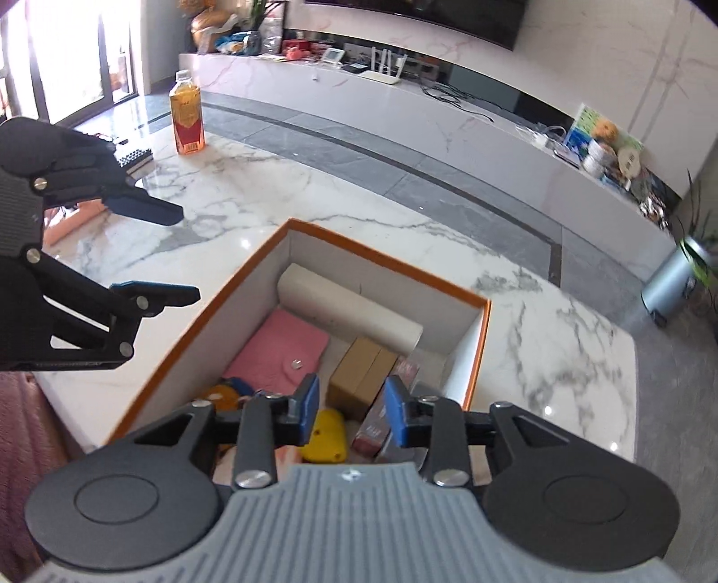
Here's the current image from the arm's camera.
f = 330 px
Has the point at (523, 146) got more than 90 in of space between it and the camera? No
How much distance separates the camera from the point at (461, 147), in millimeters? 1505 mm
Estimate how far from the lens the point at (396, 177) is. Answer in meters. 1.418 m
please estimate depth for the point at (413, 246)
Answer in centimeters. 49.9 cm
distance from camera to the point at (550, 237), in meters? 1.358 m
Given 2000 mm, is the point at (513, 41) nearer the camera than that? Yes
